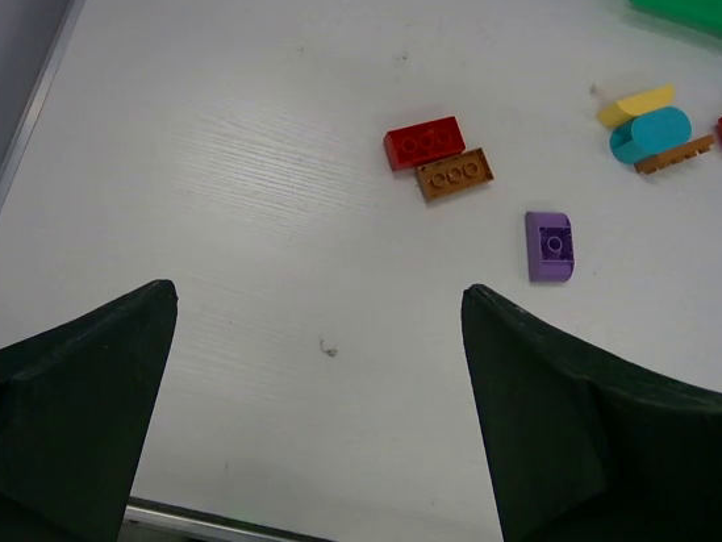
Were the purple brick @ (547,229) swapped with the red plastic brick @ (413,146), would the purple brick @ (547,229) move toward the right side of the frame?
no

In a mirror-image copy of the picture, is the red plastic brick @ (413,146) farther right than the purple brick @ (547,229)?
yes

